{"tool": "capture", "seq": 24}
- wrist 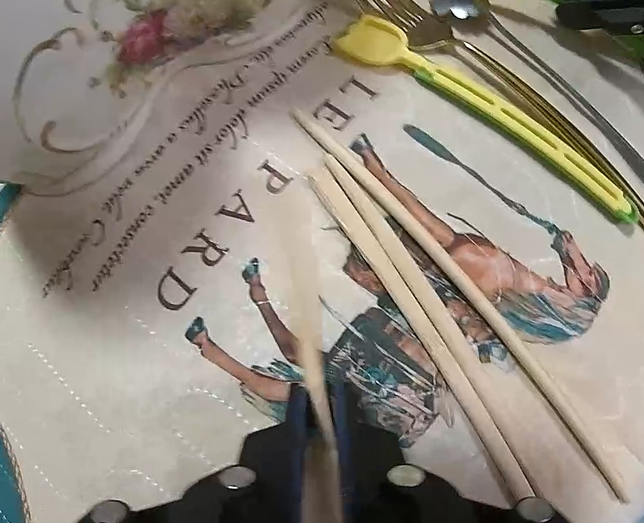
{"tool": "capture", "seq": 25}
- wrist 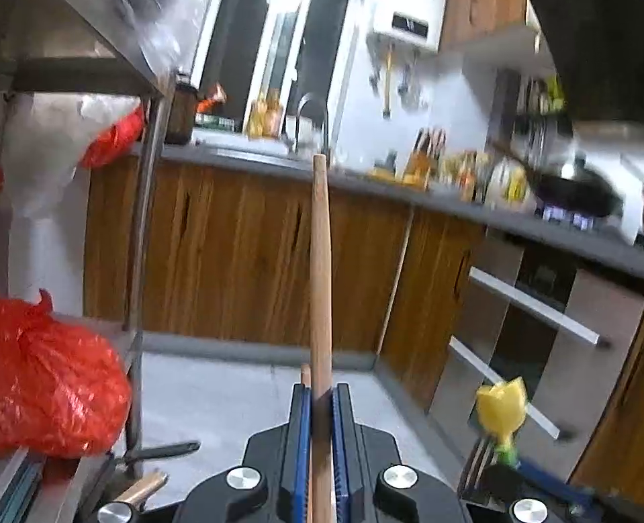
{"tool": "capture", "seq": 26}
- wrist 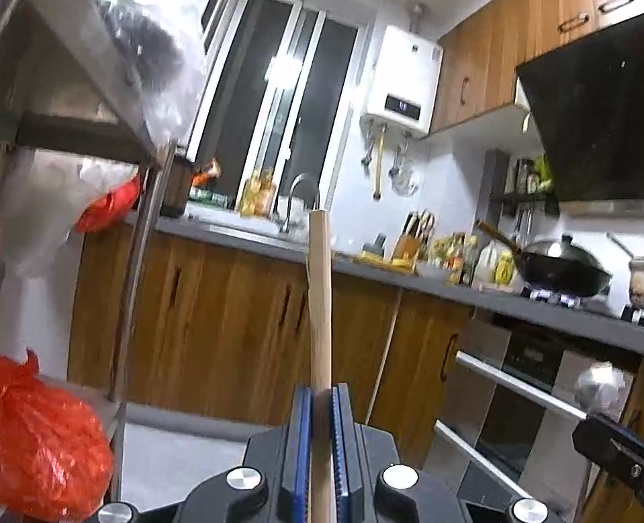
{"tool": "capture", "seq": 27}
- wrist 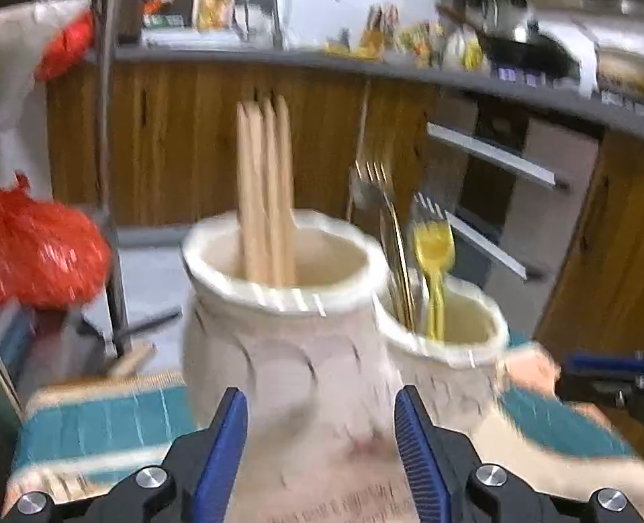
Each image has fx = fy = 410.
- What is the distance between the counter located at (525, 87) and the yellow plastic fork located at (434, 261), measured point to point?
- It comes to 76.0 centimetres.
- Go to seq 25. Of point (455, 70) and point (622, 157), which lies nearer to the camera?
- Looks like point (622, 157).
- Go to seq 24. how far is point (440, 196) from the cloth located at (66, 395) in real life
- Looks like 15.3 centimetres.
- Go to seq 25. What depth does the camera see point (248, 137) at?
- 195.4 centimetres from the camera.
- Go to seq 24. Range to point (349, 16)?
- 16.1 centimetres from the camera.
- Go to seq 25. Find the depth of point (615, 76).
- Roughly 104.0 centimetres from the viewpoint.
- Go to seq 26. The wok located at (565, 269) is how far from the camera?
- Around 110.2 centimetres.
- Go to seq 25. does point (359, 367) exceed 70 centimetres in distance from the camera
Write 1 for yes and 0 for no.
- 1
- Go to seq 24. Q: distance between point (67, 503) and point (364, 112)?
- Around 18.7 centimetres.
